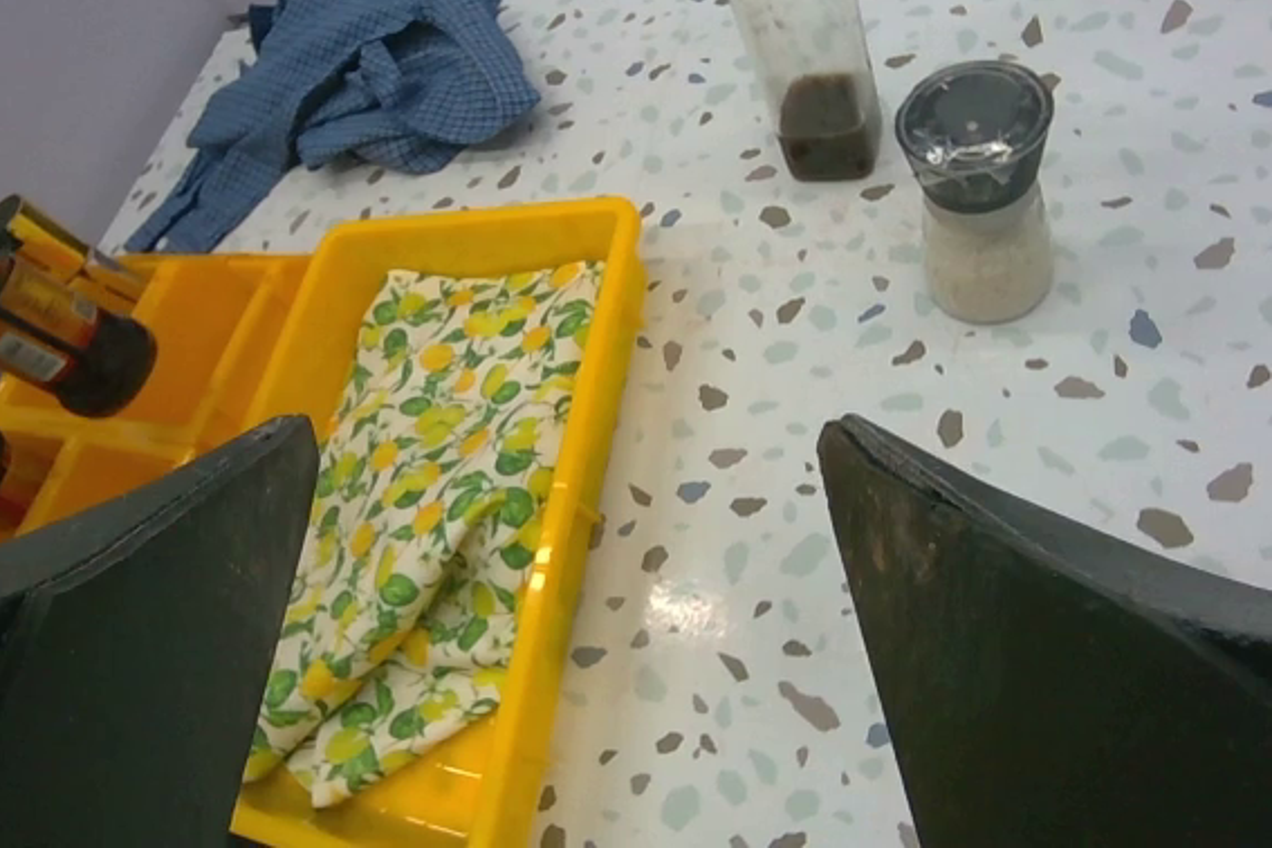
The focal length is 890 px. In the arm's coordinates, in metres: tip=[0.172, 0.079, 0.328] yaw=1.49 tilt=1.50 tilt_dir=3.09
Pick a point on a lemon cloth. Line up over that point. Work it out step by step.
Lemon cloth: pixel (398, 640)
Where the gripper would land: (880, 742)
Gap right in the picture ≈ -0.234 m
Gap up in the picture ≈ 0.062 m
Picture right, in the arm's axes = (cos(yaw), sin(yaw)) = (cos(1.49), sin(1.49)) = (0.081, 0.997)
Picture up, in the arm's axes = (-sin(yaw), cos(yaw)) = (-0.997, 0.081)
Move = gap right × picture right + gap up × picture up = -0.234 × (0.081, 0.997) + 0.062 × (-0.997, 0.081) = (-0.081, -0.228) m
New position = tip + move = (0.172, 0.079) + (-0.081, -0.228) = (0.091, -0.149) m
Length of the move = √((-0.081)² + (-0.228)²) = 0.242 m
Already lined up (within 0.02 m)? 0.242 ≥ 0.02, so no
